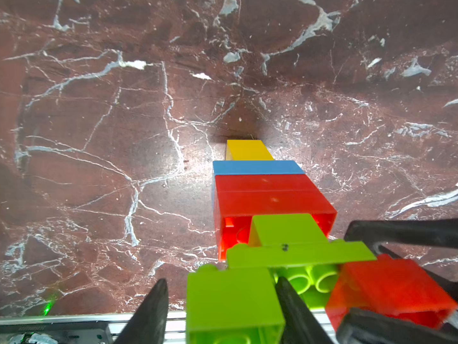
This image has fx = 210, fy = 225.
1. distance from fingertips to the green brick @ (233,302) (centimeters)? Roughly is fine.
2 cm
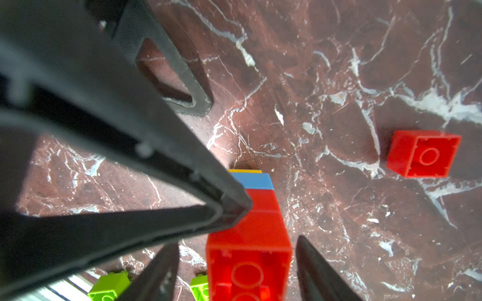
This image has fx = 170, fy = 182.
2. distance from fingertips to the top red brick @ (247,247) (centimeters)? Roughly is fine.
3 cm
